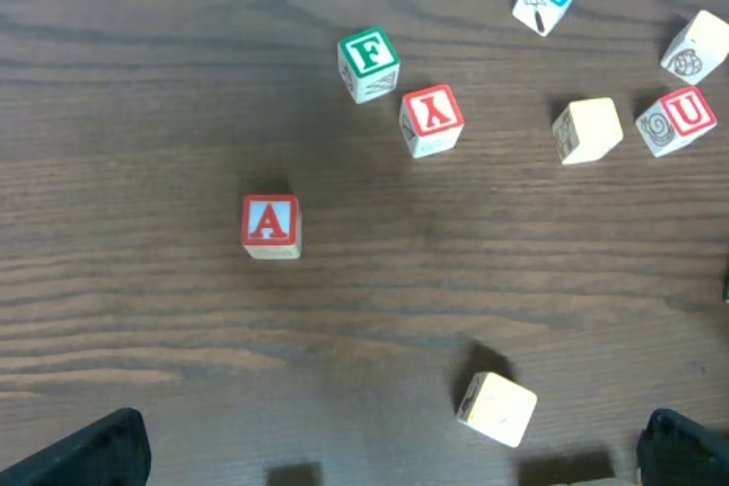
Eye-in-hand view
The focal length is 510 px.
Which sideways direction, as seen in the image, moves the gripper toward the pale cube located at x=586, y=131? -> right
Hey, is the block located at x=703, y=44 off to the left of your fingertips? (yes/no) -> no
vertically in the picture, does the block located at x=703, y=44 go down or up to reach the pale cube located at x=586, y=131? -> down
